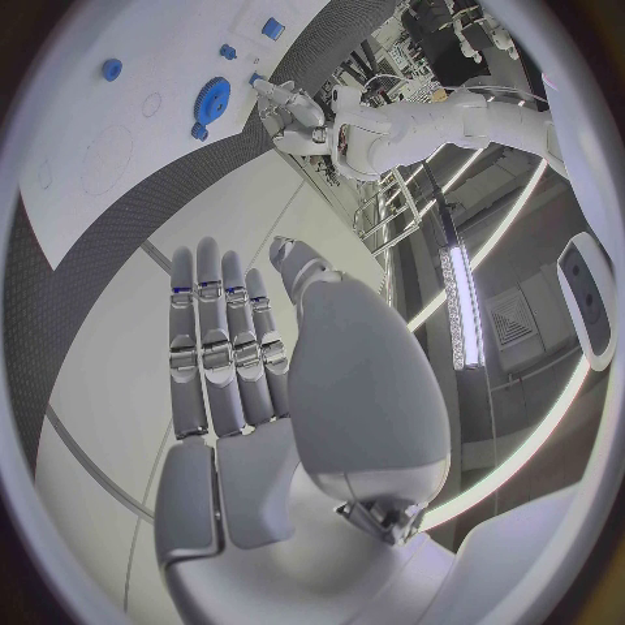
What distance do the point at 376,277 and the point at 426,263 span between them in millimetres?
1504

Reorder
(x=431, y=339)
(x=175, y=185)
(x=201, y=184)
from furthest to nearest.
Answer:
(x=431, y=339) → (x=201, y=184) → (x=175, y=185)

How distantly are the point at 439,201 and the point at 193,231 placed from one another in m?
1.312

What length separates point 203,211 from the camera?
0.949 m

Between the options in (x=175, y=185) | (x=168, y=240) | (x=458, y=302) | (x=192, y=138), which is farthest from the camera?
(x=168, y=240)

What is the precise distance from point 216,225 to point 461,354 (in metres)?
1.384

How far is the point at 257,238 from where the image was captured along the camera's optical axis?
4.146 feet

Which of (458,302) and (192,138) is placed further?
(458,302)

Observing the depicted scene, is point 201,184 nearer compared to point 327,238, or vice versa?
point 201,184

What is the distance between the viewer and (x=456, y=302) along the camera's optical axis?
50.0 centimetres

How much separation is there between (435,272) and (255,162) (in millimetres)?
2488

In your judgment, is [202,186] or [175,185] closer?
[175,185]

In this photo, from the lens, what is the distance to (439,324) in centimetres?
201.6

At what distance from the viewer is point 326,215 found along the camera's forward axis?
1356 millimetres

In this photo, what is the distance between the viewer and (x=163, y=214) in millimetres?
268

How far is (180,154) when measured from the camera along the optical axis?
0.638 ft

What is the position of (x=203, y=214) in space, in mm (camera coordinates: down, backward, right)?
(-509, -951, -661)

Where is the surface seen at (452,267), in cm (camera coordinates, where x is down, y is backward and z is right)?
(-13.8, -52.4, 55.0)

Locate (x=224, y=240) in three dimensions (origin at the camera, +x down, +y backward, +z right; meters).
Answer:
(-0.401, -1.096, -0.564)

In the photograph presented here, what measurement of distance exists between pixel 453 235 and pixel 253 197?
122.8 cm

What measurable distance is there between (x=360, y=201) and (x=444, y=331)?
248.0 centimetres

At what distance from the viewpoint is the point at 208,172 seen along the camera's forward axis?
1.104 ft

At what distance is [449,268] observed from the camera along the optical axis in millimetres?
532
